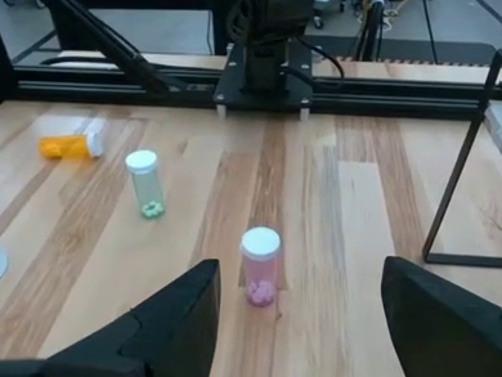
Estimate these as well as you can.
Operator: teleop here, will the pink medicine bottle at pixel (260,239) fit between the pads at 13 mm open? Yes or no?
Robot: no
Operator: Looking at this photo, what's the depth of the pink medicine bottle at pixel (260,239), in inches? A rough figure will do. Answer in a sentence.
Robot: Looking through the camera, the pink medicine bottle at pixel (260,239) is about 11 in away.
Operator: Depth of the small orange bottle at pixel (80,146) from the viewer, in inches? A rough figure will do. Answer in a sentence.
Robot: The small orange bottle at pixel (80,146) has a depth from the camera of 18 in.
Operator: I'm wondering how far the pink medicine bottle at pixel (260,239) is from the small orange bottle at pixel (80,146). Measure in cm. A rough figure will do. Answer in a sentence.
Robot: In the real scene, the small orange bottle at pixel (80,146) and the pink medicine bottle at pixel (260,239) are separated by 28 cm, point to point.
